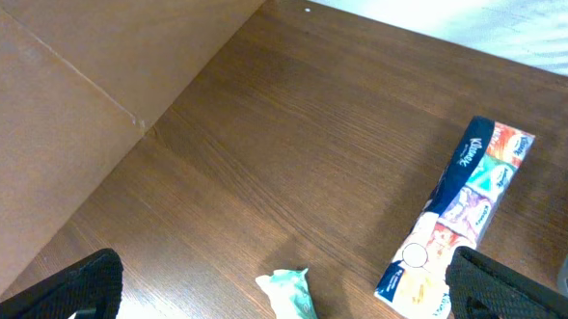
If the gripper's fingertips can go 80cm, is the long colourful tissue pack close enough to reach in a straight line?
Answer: Yes.
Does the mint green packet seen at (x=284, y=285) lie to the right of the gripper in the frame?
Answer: No.
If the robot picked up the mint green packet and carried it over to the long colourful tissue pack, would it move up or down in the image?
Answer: up
